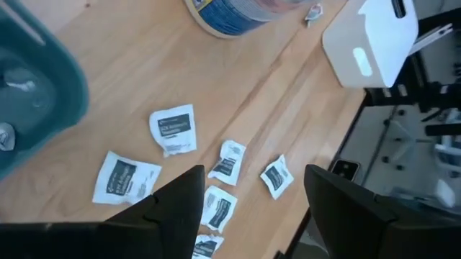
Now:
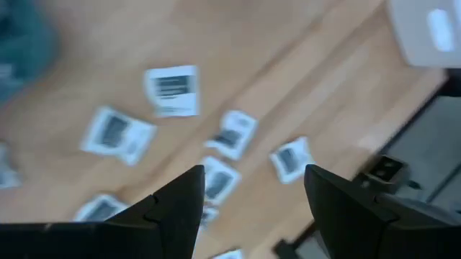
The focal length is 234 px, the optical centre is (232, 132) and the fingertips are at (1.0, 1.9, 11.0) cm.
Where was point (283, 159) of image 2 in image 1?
[270, 177]
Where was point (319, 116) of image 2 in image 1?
[290, 135]
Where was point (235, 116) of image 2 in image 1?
[228, 146]
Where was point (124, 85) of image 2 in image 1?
[129, 131]
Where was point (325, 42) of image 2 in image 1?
[285, 74]
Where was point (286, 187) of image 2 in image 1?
[275, 203]
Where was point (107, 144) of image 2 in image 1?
[116, 191]
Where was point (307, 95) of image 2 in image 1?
[279, 119]
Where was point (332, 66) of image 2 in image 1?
[293, 93]
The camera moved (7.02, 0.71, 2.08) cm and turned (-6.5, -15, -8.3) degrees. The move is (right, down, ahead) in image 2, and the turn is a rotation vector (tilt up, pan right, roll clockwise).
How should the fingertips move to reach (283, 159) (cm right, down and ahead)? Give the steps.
Match in image 1: (270, 177)
Lens distortion: small
Without the rotation = (270, 177) rotated by (6.5, 15, 8.3) degrees = (330, 162)
Disparity in x = 330 - 283 = 47 px
Pixels from centre = 330 - 232 = 98 px
Depth = (focal length * move right - pixels from centre * move ahead) / disparity = (234 * 7.02 - 98 * 2.08) / 47 = (1642.68 - 203.84) / 47 = 1438.84 / 47 = 30.6 cm
Right of the camera = (x - centre x) * depth / focal length = (283 - 232) * 30.6 / 234 = 6.7 cm
Down from the camera = (y - centre y) * depth / focal length = (159 - 132) * 30.6 / 234 = 3.5 cm
From the fingertips = (right, down, depth) - fingertips = (6.7, 3.5, 30.6) - (1.0, 1.9, 11.0) = (5.7, 1.6, 19.6) cm
If I closed now, would that point be between the fingertips? no
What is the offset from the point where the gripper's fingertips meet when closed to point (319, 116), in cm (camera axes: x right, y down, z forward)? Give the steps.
Match in image 1: (290, 135)
Lens distortion: small
Without the rotation = (290, 135) rotated by (6.5, 15, 8.3) degrees = (362, 121)
Disparity in x = 362 - 319 = 43 px
Pixels from centre = 362 - 232 = 130 px
Depth = (focal length * move right - pixels from centre * move ahead) / disparity = (234 * 7.02 - 130 * 2.08) / 43 = (1642.68 - 270.4) / 43 = 1372.28 / 43 = 31.9 cm
Right of the camera = (x - centre x) * depth / focal length = (319 - 232) * 31.9 / 234 = 11.9 cm
Down from the camera = (y - centre y) * depth / focal length = (116 - 132) * 31.9 / 234 = -2.2 cm
From the fingertips = (right, down, depth) - fingertips = (11.9, -2.2, 31.9) - (1.0, 1.9, 11.0) = (10.9, -4.1, 20.9) cm
If I closed now, would that point be between the fingertips? no
